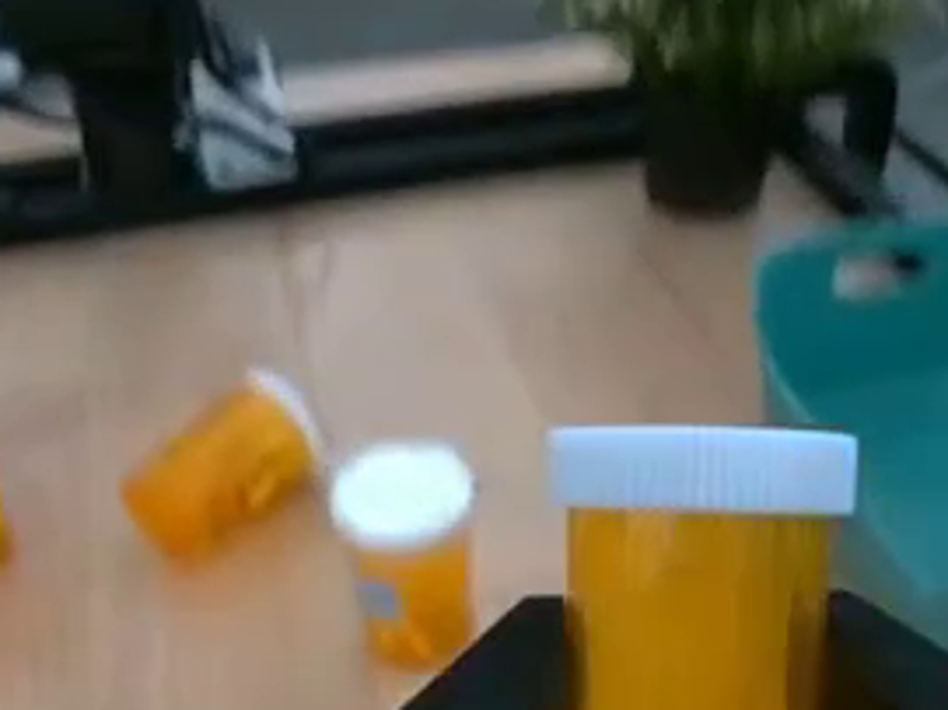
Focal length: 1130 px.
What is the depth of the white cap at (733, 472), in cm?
8.9
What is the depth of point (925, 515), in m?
0.44
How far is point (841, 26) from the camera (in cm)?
49.7
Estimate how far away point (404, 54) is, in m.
2.92
